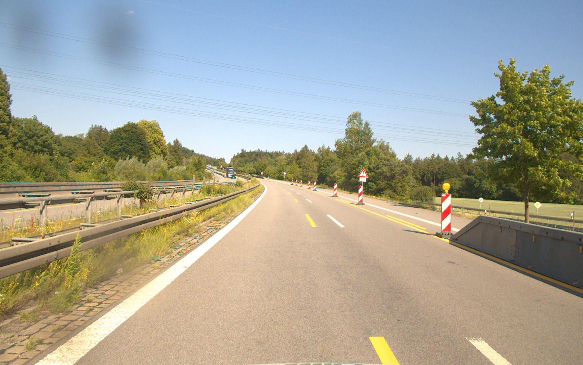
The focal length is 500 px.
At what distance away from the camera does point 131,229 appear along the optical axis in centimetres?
909

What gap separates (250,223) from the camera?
17.1 metres

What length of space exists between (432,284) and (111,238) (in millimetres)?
5108

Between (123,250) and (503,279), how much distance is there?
6.18 m

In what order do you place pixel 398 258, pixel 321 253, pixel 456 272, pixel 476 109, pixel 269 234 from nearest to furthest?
pixel 456 272, pixel 398 258, pixel 321 253, pixel 269 234, pixel 476 109

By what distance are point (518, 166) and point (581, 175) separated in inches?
119

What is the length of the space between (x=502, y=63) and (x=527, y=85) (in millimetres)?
2651

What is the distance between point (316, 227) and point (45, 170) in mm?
28864

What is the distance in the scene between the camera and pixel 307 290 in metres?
6.89

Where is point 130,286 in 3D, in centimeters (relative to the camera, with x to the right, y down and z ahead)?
(-227, 139, 705)

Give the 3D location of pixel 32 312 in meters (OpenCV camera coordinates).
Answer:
(-2.81, 1.34, 5.42)

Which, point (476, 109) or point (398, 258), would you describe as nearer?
point (398, 258)

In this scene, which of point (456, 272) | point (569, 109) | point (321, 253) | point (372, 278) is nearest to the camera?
point (372, 278)

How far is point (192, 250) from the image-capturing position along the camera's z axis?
10361mm

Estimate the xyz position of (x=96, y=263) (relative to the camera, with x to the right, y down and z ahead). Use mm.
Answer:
(-2891, 1146, 7421)

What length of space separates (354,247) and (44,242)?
693cm

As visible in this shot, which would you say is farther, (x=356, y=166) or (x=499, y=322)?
(x=356, y=166)

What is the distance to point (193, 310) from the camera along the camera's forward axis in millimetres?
5771

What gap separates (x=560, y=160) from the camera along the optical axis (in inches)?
926

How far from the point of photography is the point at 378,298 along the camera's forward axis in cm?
632

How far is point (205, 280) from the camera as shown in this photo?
741cm

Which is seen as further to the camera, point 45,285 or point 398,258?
point 398,258

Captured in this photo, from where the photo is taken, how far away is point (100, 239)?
7640 millimetres
